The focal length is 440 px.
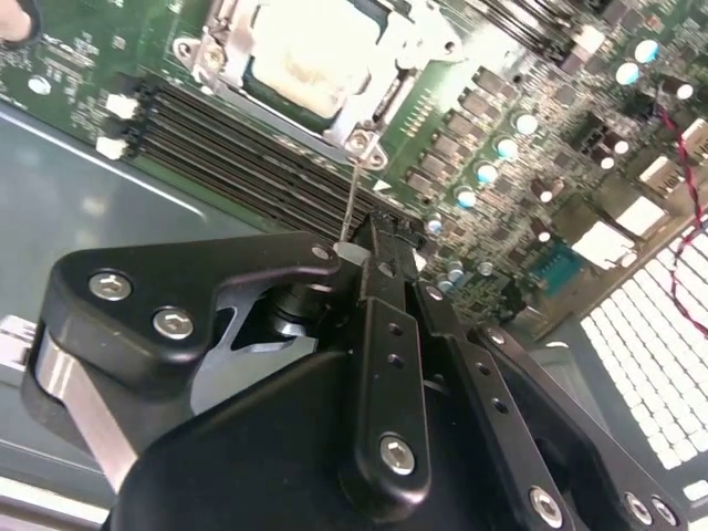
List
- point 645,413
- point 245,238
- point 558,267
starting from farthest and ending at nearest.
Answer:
point 558,267 > point 645,413 > point 245,238

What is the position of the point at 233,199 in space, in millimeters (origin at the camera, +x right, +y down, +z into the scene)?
(-58, -32, 217)

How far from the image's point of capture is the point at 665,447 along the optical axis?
14.9cm

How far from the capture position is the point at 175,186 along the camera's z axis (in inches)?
8.46

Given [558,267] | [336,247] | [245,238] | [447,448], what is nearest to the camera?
[447,448]

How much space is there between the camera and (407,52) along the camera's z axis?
17.4cm

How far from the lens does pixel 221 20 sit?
170mm

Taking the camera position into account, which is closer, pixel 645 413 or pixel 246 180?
pixel 645 413

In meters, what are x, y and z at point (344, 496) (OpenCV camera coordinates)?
(-0.001, 0.032, 0.060)

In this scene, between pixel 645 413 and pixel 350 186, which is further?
pixel 350 186

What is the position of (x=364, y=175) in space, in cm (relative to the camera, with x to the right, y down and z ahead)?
(0.6, -4.2, 21.0)

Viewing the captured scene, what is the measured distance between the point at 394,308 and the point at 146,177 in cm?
16.3

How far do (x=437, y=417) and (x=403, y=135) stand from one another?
0.473 feet

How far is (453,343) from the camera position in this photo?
0.098 meters

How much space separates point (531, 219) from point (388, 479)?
0.616ft

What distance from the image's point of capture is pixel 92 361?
0.067 m

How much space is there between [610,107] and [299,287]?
16.5 centimetres

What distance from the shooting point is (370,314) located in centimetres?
9.3

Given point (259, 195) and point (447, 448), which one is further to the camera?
point (259, 195)

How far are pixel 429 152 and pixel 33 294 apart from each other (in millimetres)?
262

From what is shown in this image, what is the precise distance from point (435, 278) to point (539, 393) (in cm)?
14.1

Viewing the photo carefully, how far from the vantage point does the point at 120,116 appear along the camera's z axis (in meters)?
0.181

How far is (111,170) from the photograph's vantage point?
205mm
